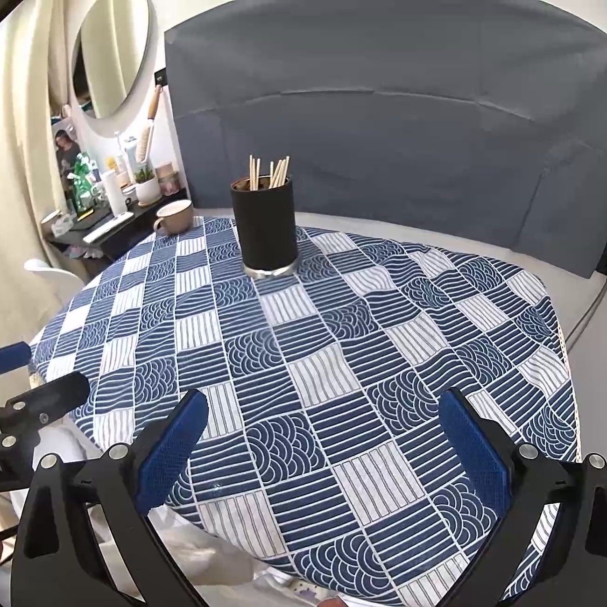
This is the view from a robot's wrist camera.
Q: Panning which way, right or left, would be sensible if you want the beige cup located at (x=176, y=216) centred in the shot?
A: left
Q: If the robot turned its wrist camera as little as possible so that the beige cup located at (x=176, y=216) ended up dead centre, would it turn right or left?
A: left
